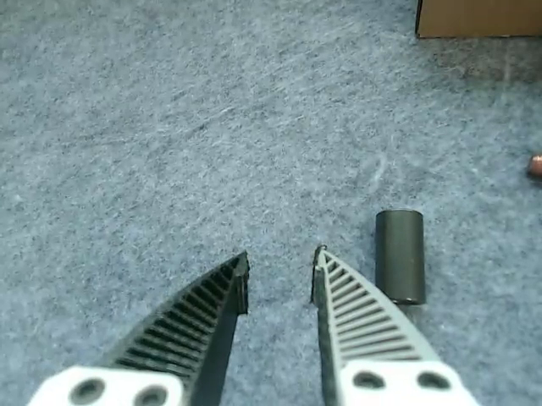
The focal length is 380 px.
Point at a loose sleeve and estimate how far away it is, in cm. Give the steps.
Position in the image: (400, 256)
Endpoints: (400, 210), (400, 304)
Apparent size = 304 - 210 = 94 px
Real size ≈ 3.4 cm
Distance = focal length · real size / apparent size = 380 · 3.4 / 94 = 13.7 cm
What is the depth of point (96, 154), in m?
0.210
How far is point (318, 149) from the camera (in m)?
0.178
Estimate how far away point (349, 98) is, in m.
0.184
